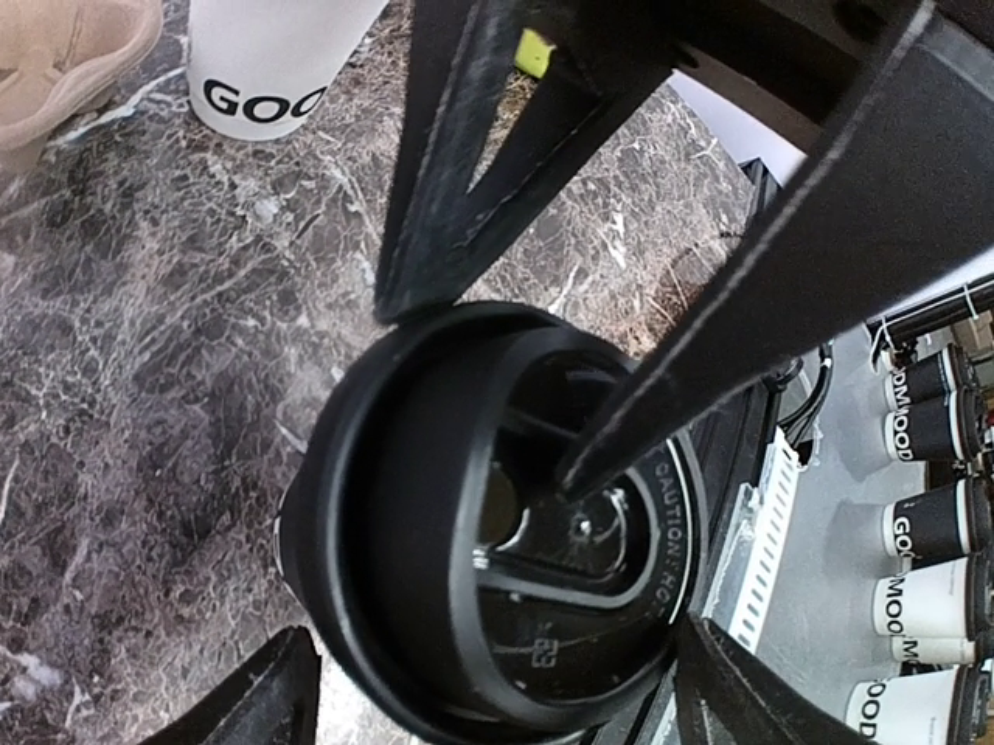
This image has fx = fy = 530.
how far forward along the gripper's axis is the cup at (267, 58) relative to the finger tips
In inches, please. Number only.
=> 5.0
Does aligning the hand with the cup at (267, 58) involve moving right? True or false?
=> False.
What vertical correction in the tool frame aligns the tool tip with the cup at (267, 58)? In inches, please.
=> up 5.0
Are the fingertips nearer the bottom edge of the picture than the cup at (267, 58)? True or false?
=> True.
